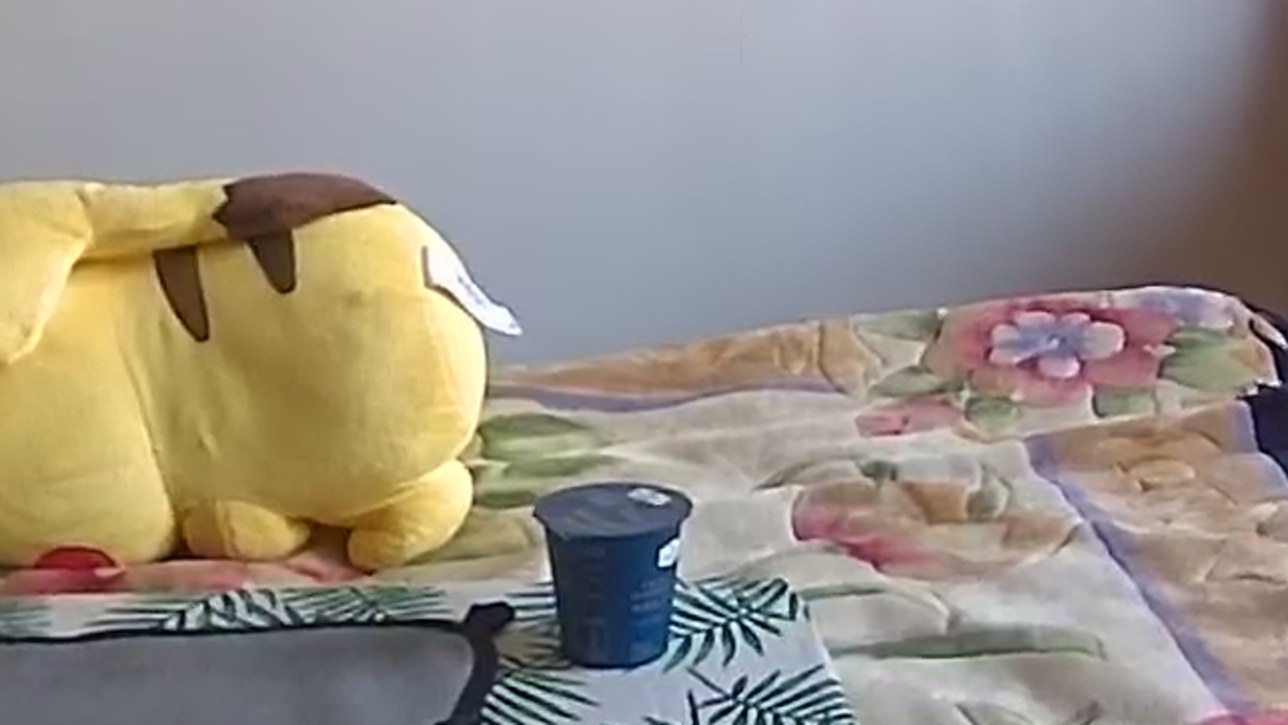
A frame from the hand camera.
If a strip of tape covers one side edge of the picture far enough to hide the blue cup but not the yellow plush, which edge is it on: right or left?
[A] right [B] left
[A]

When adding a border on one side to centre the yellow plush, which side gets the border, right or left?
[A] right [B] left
[B]

